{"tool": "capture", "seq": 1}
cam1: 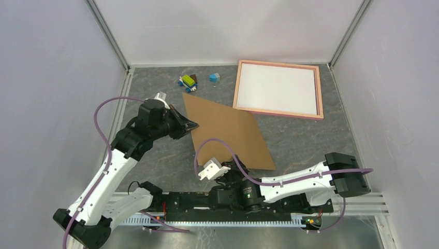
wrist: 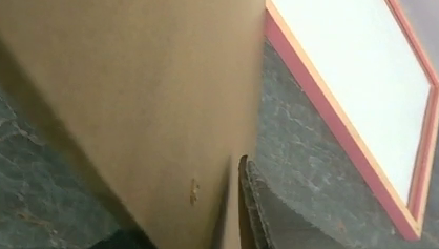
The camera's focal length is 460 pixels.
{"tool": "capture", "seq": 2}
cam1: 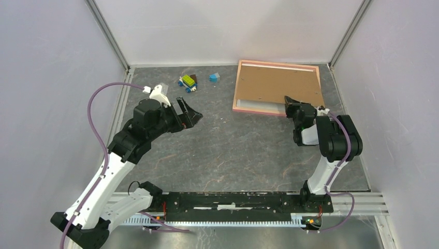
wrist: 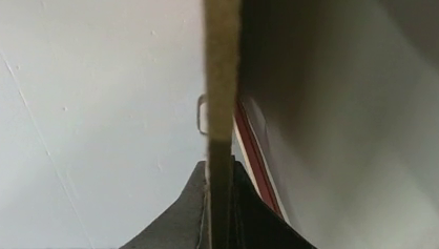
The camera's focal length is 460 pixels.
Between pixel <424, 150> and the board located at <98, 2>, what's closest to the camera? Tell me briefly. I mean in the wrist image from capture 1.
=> The board located at <98, 2> sits closer.
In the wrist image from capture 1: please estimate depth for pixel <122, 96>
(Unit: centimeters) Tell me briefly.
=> It's 6.6 cm away.
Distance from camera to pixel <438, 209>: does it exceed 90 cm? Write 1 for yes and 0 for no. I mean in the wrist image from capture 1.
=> 0
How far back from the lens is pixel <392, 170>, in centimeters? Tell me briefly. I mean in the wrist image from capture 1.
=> Pixel <392, 170> sits about 61.0 cm away.
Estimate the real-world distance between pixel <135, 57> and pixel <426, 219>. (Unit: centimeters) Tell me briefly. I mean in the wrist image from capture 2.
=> Looks like 38.0 cm.
